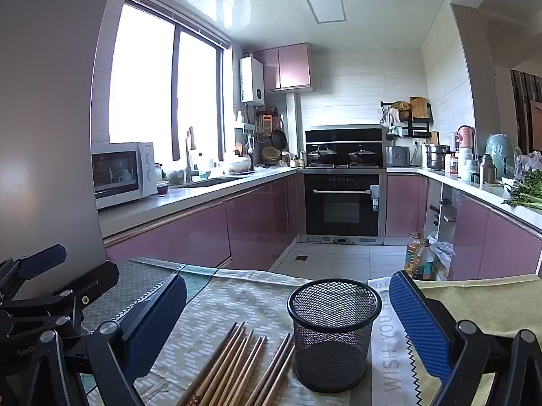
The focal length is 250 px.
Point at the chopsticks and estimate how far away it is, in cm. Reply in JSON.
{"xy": [228, 385], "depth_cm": 22.3}
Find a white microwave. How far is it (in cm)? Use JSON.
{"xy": [122, 173], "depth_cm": 87.8}
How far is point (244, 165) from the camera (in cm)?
231.8
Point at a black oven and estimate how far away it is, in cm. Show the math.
Location: (342, 206)
Opposite edges: (305, 205), (378, 205)
Span in the image = 378 − 305 = 73 px
Actual span ≈ 75.6 cm
Depth = focal length × actual span ÷ span in the image = 250 × 75.6 ÷ 73 = 258.9 cm
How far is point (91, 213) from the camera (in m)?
0.50
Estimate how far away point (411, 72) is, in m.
2.47
